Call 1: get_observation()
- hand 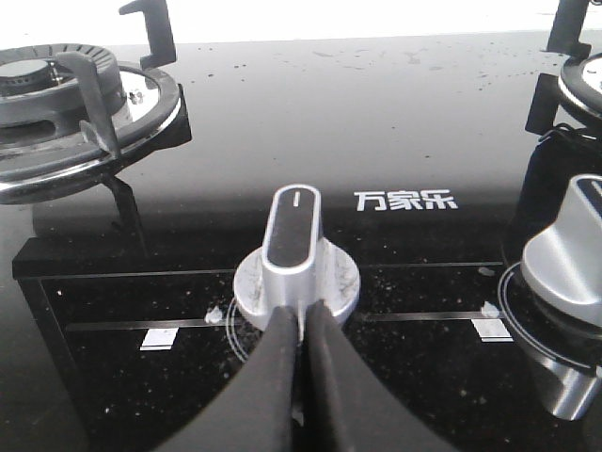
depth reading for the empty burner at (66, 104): 0.281 meters
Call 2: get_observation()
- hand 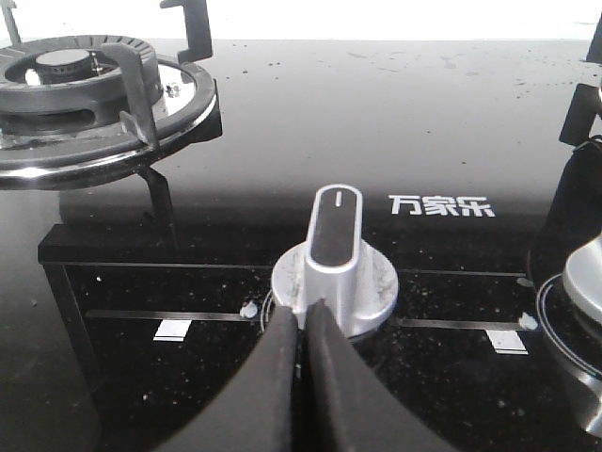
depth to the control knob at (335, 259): 0.133 meters
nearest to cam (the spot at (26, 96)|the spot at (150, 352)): the spot at (150, 352)
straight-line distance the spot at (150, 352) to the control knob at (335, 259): 0.075 meters
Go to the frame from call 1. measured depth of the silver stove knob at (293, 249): 0.137 meters
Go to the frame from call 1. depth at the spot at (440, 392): 0.143 meters
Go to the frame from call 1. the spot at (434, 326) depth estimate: 0.164 meters
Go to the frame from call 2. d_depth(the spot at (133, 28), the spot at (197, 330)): 0.398 meters
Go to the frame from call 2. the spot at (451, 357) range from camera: 0.156 meters
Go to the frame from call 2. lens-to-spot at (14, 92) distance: 0.277 meters
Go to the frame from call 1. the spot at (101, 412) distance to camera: 0.142 meters
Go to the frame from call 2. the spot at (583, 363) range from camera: 0.151 meters
